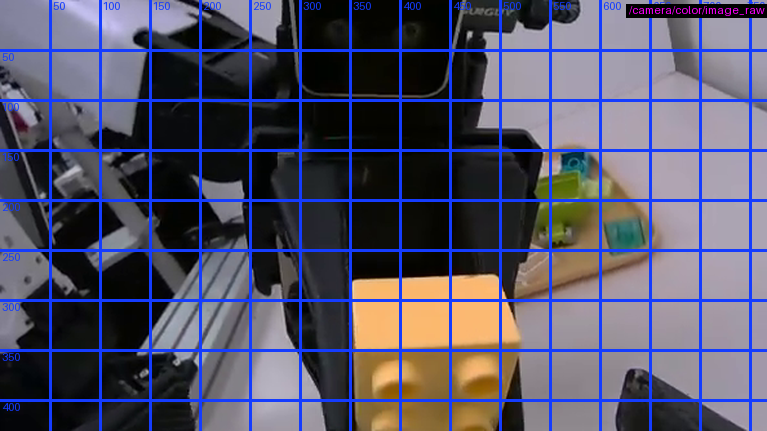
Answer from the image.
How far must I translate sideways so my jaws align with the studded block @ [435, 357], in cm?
Right by 0.6 cm.
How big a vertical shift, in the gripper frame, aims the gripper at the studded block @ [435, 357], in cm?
Up by 0.7 cm.
